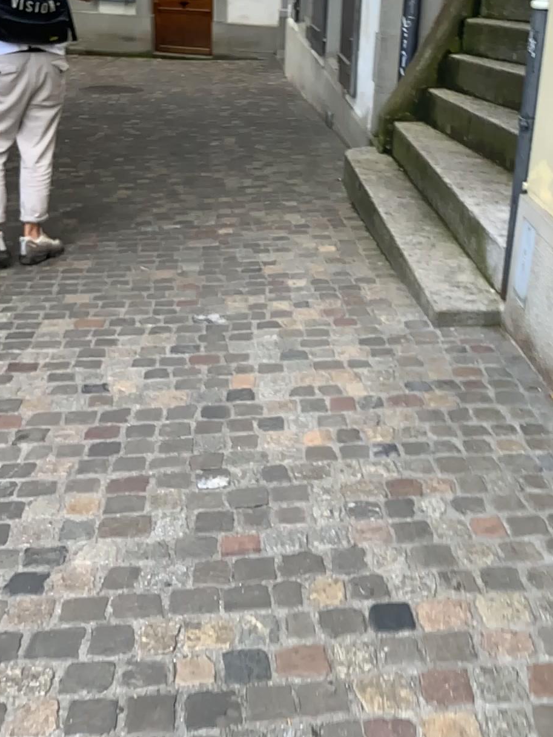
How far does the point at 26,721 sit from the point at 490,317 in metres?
2.33

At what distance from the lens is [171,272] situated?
4.35 metres

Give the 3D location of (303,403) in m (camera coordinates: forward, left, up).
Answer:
(3.06, -0.09, -0.11)

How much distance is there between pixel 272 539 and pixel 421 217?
2.77 meters

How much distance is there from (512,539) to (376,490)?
1.30 ft

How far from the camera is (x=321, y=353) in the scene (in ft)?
11.2

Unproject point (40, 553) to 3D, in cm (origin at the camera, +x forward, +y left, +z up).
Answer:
(235, 55, -43)

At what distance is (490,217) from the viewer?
4072 millimetres

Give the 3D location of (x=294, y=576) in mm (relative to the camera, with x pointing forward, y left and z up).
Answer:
(2237, -42, -463)

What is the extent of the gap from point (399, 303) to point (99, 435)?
1.45m

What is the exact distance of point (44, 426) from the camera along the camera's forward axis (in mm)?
2954

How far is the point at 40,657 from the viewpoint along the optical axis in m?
2.02

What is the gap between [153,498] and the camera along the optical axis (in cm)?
257

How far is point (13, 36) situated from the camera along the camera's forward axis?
401 cm

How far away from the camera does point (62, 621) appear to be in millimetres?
2121

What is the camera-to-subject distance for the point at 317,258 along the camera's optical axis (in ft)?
14.6

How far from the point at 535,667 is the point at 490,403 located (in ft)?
3.96
